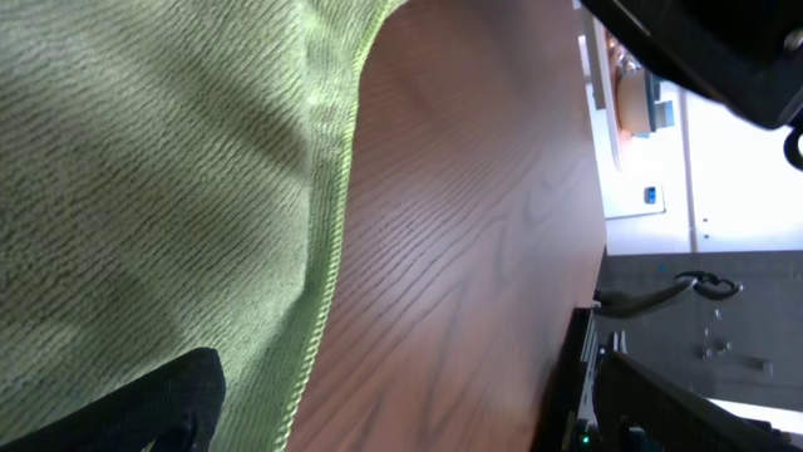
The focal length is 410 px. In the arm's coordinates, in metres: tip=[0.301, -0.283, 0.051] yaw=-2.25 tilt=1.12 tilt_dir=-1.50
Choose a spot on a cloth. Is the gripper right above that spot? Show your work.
Cloth: at (180, 99)
Going straight down, the gripper lands at: (251, 355)
Error right in the image ~ -0.030 m
Error up in the image ~ 0.071 m
Image right, in the arm's axes = (cos(yaw), sin(yaw)) = (cos(-2.25), sin(-2.25)) = (-0.628, -0.778)
Image up, in the arm's axes = (-sin(yaw), cos(yaw)) = (0.778, -0.628)
Move = error right * image right + error up * image up = -0.030 * (-0.628, -0.778) + 0.071 * (0.778, -0.628) = (0.074, -0.021) m
New position = tip + move = (0.301, -0.283) + (0.074, -0.021) = (0.375, -0.304) m
Distance to move = sqrt(0.074**2 + (-0.021)**2) = 0.077 m
Lined up (within 0.02 m)? 0.077 >= 0.02, so no
